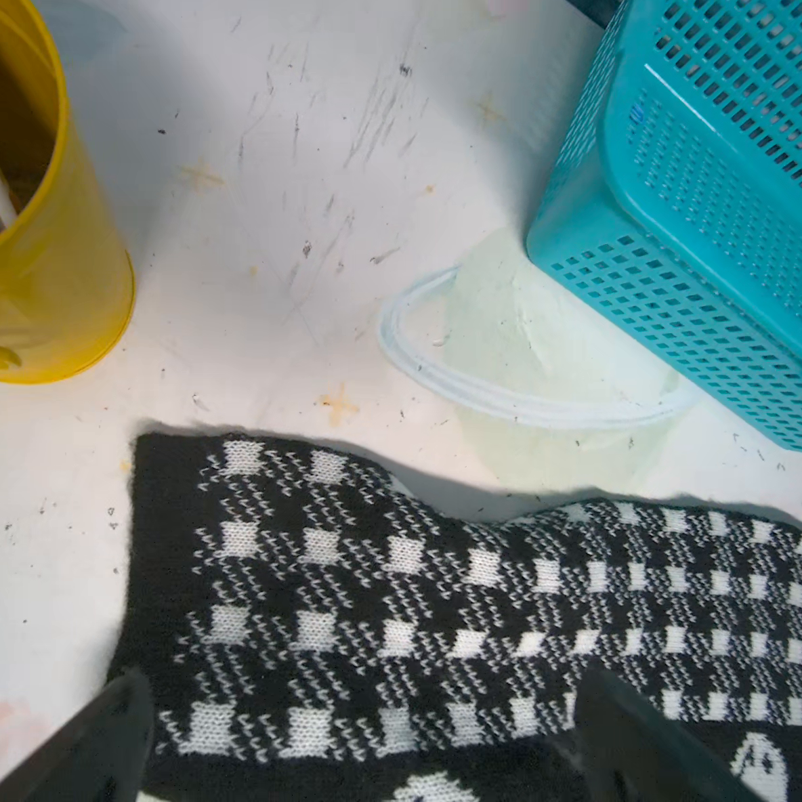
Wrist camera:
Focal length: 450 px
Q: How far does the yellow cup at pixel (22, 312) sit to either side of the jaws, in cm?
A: Estimate: 10.8 cm to the left.
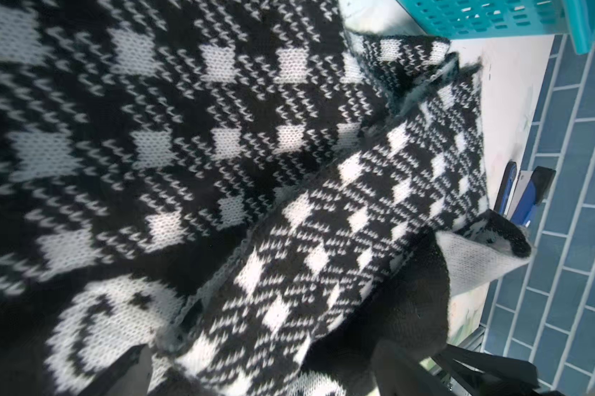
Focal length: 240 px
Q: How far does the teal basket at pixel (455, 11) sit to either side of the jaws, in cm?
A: Estimate: 15.3 cm to the right.
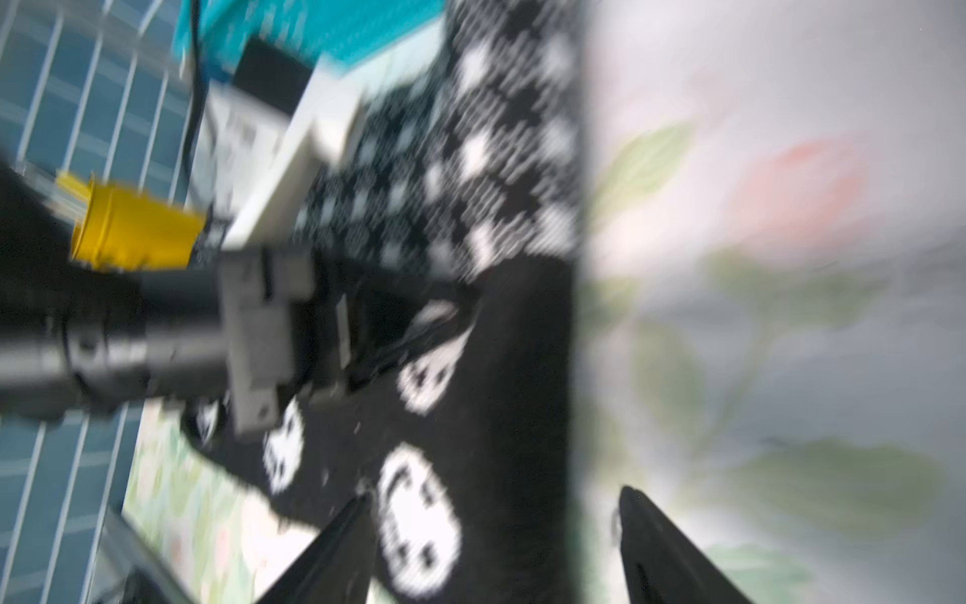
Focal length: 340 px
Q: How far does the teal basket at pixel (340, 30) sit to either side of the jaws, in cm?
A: Estimate: 13.2 cm to the left.
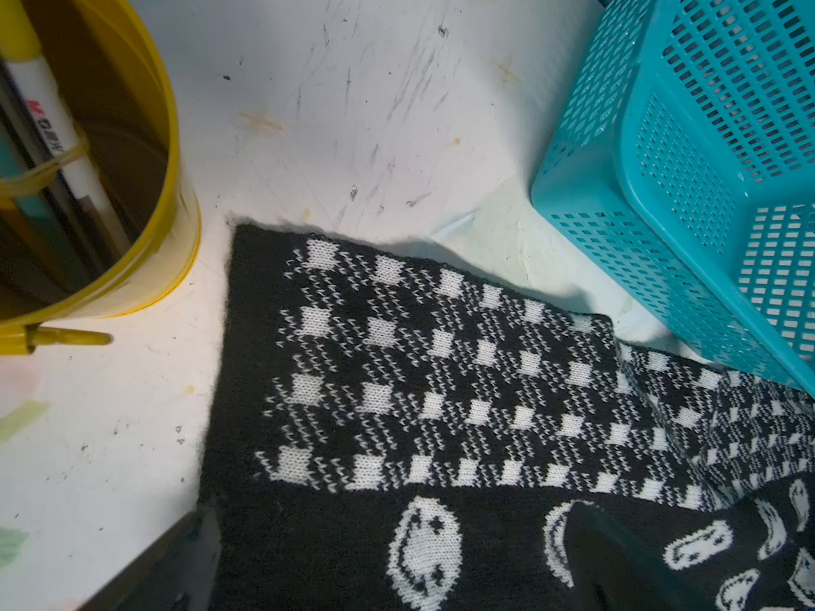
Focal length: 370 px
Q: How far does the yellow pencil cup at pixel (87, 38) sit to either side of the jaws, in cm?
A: Estimate: 9.9 cm to the left.
